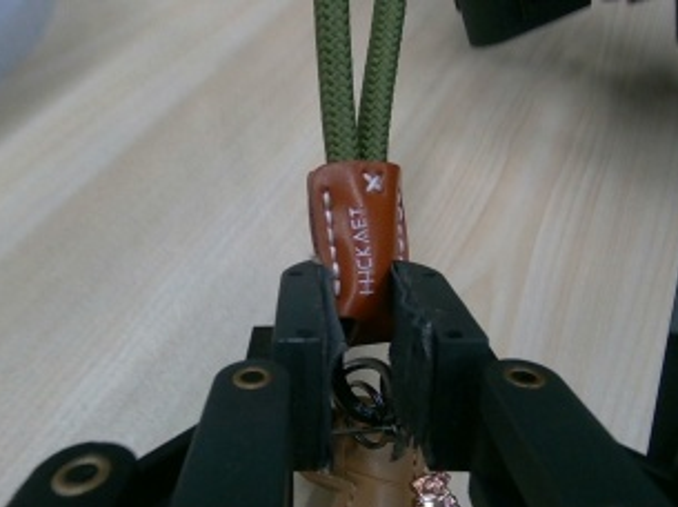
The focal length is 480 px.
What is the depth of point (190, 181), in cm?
16.3
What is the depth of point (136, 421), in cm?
12.3
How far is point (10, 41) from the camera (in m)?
0.174
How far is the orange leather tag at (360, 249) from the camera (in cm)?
9.2
